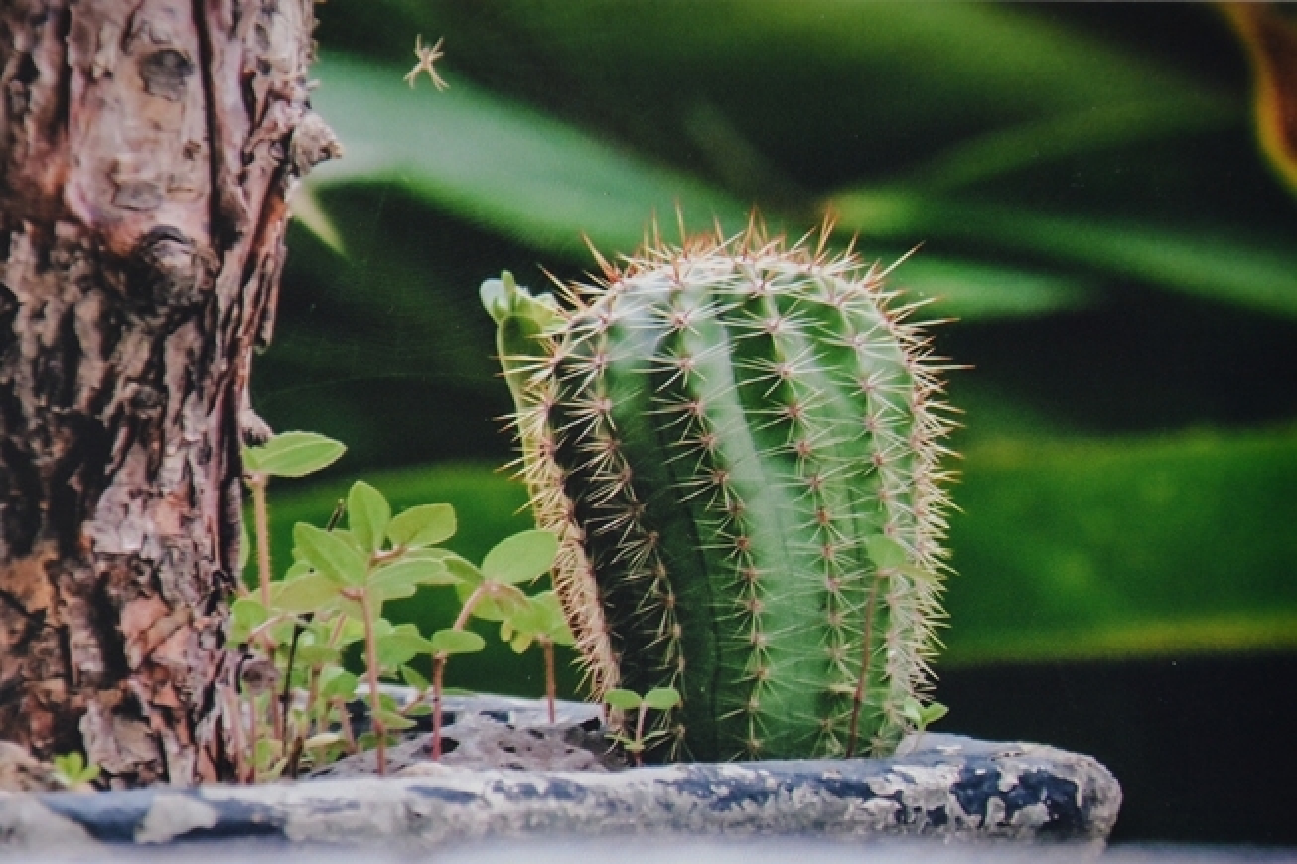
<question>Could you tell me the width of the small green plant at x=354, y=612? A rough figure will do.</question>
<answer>Best guess: 3 inches.</answer>
